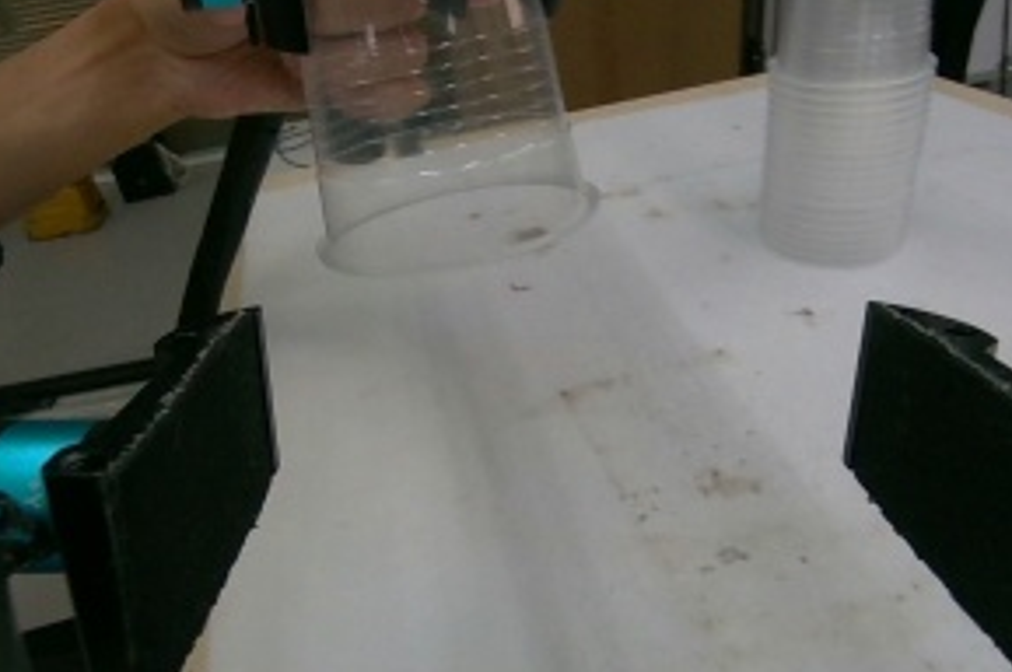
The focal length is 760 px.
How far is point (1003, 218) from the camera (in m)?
0.39
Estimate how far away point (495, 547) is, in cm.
25.1
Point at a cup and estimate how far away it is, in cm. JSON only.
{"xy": [446, 155], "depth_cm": 15.0}
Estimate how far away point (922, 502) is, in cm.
8.5
